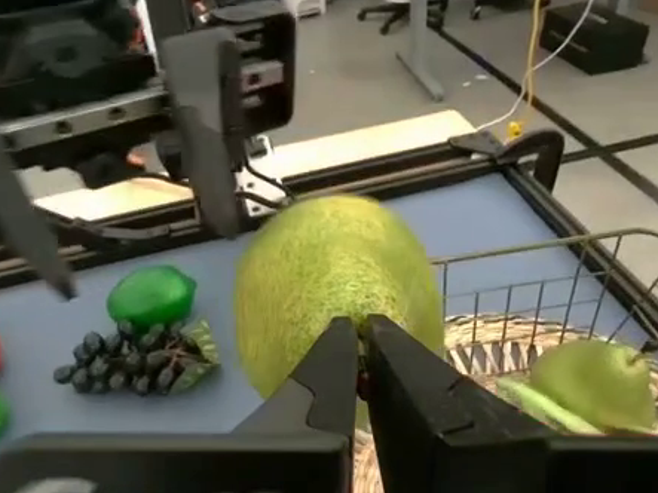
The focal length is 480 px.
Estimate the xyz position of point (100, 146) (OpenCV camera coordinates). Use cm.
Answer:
(-9.3, -4.1, 19.1)

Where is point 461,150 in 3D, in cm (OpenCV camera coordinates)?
(17.1, -12.4, 63.3)

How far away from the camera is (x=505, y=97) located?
94.82 inches

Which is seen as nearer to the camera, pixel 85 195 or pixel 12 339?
pixel 12 339

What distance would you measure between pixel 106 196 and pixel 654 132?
7.477 ft

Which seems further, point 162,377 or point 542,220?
point 542,220

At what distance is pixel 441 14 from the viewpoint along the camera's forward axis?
3231 millimetres

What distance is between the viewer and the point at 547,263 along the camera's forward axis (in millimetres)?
500

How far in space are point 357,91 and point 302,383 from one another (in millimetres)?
2646

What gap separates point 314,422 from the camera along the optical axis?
6.0 cm

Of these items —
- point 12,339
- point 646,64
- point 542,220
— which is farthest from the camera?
point 646,64

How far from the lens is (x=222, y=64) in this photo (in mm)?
171

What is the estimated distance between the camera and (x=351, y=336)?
0.091 m

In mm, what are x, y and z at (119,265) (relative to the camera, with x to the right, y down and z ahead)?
(-245, 22, 551)

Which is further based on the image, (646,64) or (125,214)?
(646,64)

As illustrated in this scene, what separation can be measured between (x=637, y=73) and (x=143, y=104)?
297.4 cm

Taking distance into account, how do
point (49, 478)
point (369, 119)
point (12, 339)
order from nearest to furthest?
point (49, 478)
point (12, 339)
point (369, 119)

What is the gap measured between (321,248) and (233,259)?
42.8cm

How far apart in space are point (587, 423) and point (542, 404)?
27mm

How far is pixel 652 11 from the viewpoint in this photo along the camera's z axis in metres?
2.935

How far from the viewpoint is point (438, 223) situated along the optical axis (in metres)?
0.557

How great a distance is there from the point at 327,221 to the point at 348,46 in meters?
3.170

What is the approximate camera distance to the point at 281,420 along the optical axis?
0.198ft
